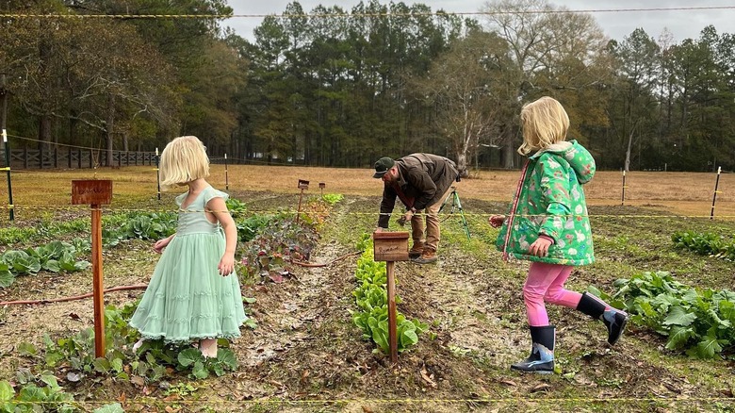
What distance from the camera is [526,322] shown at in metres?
5.44

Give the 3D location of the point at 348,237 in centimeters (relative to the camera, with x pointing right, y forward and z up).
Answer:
(-38, 1106, -61)

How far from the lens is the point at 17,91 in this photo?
2214cm

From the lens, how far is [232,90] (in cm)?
4497

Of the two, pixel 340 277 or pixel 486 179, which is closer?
pixel 340 277

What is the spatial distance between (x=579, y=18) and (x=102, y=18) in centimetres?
2794

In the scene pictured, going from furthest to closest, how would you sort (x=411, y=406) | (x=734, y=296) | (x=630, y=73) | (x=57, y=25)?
(x=630, y=73) → (x=57, y=25) → (x=734, y=296) → (x=411, y=406)

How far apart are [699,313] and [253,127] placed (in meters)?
38.0

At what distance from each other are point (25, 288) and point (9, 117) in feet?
123

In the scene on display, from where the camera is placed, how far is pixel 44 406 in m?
3.08

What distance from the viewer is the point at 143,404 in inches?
132

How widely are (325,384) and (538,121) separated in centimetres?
227

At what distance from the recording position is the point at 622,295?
565 cm

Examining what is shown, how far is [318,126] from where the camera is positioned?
36.8m

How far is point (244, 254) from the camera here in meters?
7.13

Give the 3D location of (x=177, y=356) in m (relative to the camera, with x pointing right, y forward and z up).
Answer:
(-1.31, 3.83, -1.03)

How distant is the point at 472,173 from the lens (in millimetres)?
34062

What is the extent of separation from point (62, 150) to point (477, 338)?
114ft

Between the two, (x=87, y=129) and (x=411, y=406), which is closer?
(x=411, y=406)

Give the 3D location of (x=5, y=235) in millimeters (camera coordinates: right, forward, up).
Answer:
(-5676, 8734, -450)

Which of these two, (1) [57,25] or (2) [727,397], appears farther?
(1) [57,25]

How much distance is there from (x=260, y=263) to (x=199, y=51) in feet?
120

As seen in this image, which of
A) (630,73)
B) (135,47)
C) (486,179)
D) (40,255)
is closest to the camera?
(40,255)
